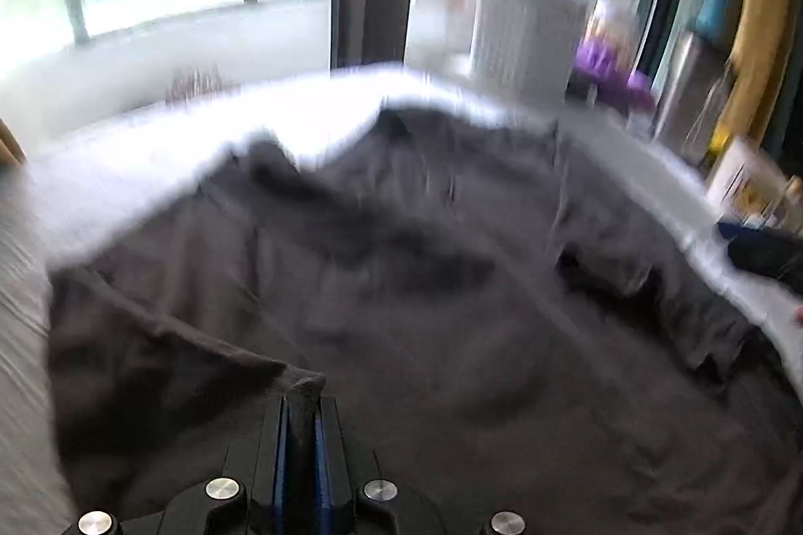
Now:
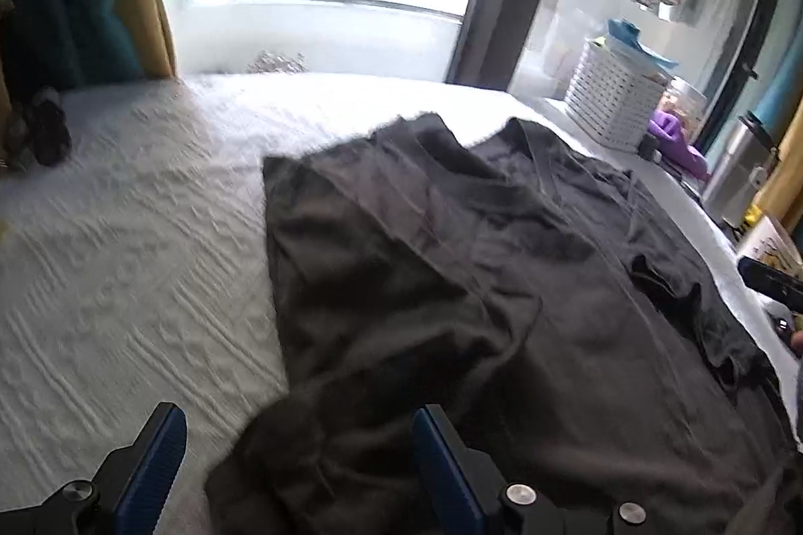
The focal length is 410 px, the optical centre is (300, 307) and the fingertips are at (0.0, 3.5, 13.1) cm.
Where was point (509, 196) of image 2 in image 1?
[361, 224]
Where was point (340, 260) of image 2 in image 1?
[95, 390]
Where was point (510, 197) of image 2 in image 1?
[363, 225]
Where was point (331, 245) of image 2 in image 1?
[87, 373]
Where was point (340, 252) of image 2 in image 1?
[96, 379]
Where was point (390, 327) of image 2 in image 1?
[178, 452]
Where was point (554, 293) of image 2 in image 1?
[432, 346]
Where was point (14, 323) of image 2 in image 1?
out of view
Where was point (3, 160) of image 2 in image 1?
out of view
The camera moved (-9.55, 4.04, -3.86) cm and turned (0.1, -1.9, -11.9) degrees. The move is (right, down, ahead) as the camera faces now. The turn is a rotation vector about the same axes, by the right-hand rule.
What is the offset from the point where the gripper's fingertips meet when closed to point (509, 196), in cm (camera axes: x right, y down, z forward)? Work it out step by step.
Match in image 1: (361, 224)
Lens distortion: too large to triangulate
Estimated depth ≈ 25.1 cm
Right of the camera ≈ 14.5 cm
Down from the camera ≈ -7.7 cm
From the fingertips = (right, down, depth) - fingertips = (14.5, -7.7, 25.1) - (0.0, 3.5, 13.1) = (14.5, -11.2, 12.0) cm
Between the fingers? no
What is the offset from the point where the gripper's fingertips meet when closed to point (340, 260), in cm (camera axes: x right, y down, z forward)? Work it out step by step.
Match in image 1: (95, 390)
Lens distortion: noticeable, but triangulation still works here
Corrected for the turn = (95, 390) rotated by (-0.1, 1.9, 11.9) degrees = (99, 347)
Shift in x = 99 - 340 = -241 px
Pixels from centre = 99 - 300 = -201 px
Depth = (focal length × move right - pixels from centre × move ahead) / shift = (410 × (-9.55) - (-201) × (-3.86)) / (-241) = (-3915.5 - 775.86) / (-241) = -4691.36 / (-241) = 19.5 cm
Right of the camera = (x - centre x) × depth / focal length = (340 - 300) × 19.5 / 410 = 1.9 cm
Down from the camera = (y - centre y) × depth / focal length = (260 - 307) × 19.5 / 410 = -2.2 cm
From the fingertips = (right, down, depth) - fingertips = (1.9, -2.2, 19.5) - (0.0, 3.5, 13.1) = (1.9, -5.7, 6.4) cm
Between the fingers? no
